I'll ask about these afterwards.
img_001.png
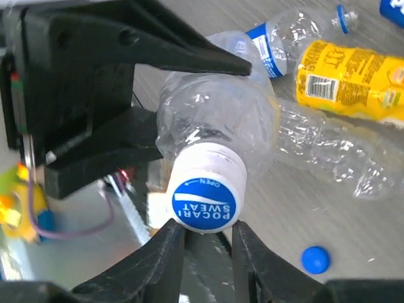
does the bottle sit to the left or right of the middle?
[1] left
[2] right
2
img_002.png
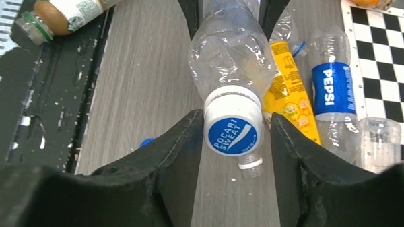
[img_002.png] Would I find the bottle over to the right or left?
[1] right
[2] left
2
